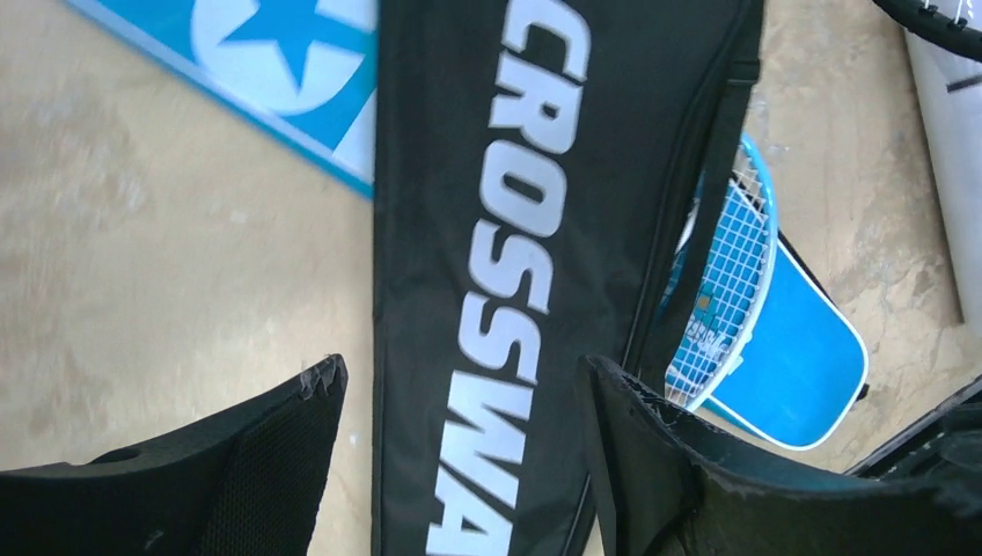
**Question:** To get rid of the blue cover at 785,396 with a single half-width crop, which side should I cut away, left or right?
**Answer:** right

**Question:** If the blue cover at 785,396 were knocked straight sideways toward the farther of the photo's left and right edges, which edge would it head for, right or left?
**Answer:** left

